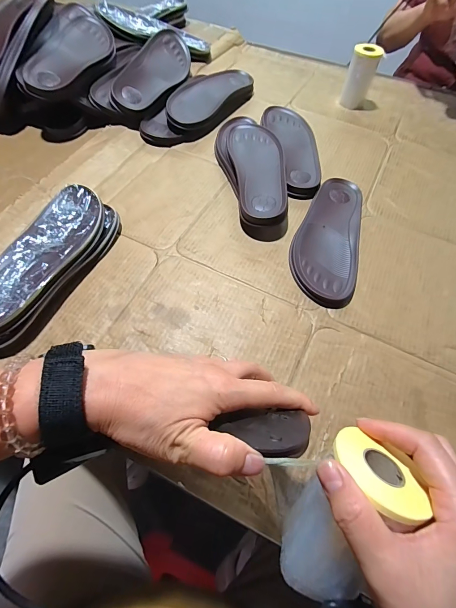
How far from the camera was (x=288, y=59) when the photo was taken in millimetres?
830

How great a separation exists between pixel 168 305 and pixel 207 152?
14.16 inches

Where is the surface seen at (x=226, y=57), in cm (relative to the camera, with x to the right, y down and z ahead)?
(-0.4, -63.5, 80.4)

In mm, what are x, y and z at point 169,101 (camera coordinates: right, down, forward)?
(-116, -401, 619)

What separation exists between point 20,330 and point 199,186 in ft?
1.185

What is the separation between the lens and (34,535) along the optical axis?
1.280 feet

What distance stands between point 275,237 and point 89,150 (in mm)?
379

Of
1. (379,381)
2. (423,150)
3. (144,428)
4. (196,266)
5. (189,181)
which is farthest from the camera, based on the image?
(423,150)

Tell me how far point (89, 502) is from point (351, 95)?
2.950ft

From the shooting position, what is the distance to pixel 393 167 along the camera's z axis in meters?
0.609

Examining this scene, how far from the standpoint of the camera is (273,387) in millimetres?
228

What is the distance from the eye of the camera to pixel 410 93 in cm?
75.4

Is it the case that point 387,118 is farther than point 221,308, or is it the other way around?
point 387,118

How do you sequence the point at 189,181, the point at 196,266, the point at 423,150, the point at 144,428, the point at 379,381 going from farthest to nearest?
the point at 423,150 > the point at 189,181 > the point at 196,266 > the point at 379,381 > the point at 144,428

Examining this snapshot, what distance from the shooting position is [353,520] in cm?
16.9

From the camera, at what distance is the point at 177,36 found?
0.681 m

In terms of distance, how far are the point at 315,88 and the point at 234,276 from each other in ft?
1.991

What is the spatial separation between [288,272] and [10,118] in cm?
58.7

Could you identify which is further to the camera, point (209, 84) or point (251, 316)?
point (209, 84)

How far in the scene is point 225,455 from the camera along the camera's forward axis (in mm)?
174

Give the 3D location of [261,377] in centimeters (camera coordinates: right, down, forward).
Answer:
(2.8, 6.2, 26.4)

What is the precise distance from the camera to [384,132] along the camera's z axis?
664 millimetres

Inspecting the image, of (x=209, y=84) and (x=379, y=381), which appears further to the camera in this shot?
(x=209, y=84)
